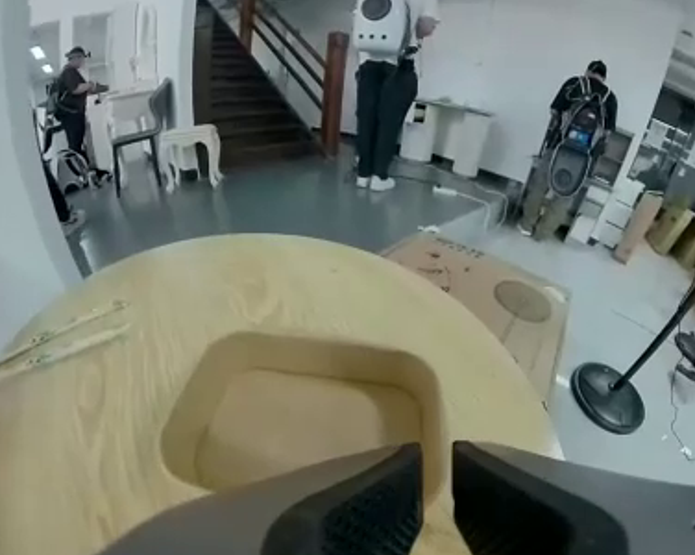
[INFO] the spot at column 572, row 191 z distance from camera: 1956 millimetres
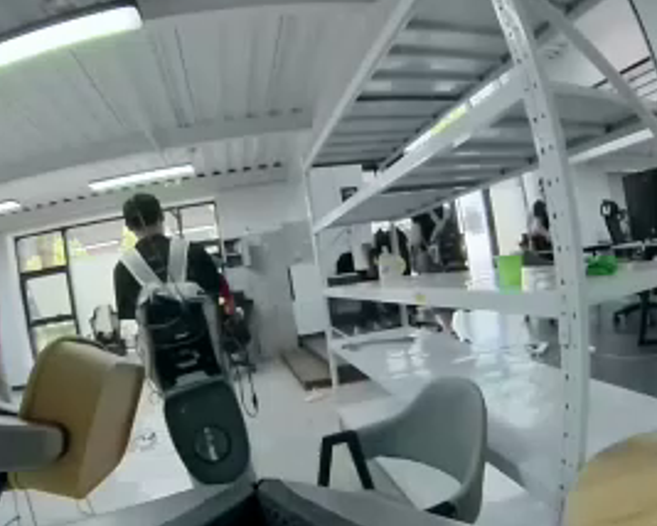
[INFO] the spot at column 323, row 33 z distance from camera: 2585 millimetres
